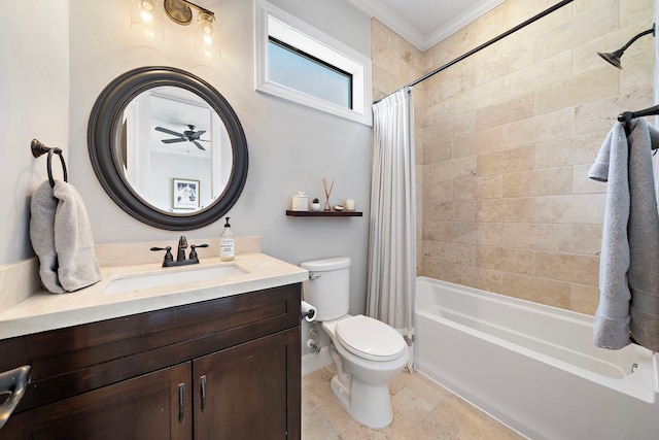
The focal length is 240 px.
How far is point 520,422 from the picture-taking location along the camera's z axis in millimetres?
1277

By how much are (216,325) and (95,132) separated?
1053 mm

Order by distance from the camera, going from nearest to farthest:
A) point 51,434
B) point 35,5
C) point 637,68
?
point 51,434
point 35,5
point 637,68

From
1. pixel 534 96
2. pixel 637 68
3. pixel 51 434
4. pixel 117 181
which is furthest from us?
pixel 534 96

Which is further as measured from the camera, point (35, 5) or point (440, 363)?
point (440, 363)

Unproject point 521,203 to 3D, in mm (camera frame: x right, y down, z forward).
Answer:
(1509, -129, 1851)

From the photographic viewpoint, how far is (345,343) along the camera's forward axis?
1.33m

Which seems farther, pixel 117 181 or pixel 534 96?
pixel 534 96

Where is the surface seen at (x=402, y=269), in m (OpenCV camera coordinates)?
(0.57, 0.39, 1.84)

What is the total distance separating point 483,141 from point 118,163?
2.57 meters

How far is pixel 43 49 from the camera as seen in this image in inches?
33.1

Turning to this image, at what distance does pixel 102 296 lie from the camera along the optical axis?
723 millimetres

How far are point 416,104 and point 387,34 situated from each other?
69 cm

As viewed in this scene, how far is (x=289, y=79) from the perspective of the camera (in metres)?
1.81

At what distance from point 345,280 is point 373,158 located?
1.09 metres

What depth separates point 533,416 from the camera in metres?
1.24

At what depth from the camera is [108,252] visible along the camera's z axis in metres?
1.10

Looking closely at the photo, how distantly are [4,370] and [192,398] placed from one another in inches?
18.1

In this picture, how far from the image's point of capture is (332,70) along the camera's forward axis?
205cm

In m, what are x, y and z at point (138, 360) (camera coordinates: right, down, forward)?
(-0.58, 0.42, 0.71)

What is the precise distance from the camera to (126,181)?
1.14 meters

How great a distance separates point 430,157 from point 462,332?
1671 mm
